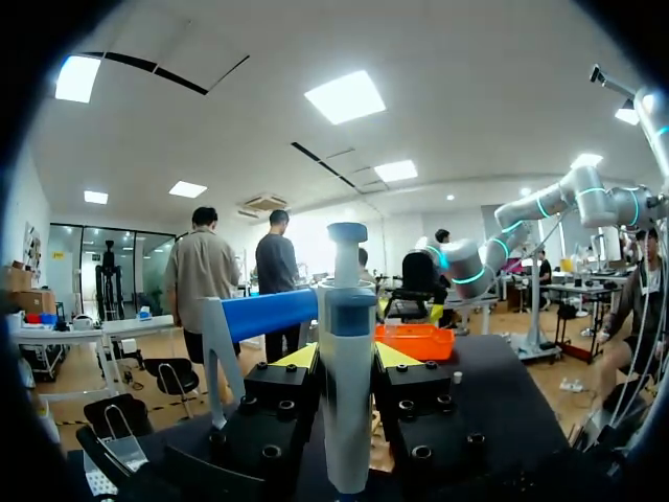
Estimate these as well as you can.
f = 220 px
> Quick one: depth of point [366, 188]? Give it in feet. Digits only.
13.3
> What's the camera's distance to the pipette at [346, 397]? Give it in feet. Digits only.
0.3
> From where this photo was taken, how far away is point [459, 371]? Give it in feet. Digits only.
1.7
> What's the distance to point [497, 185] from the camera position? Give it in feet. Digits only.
11.2
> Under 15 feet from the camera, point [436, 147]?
yes
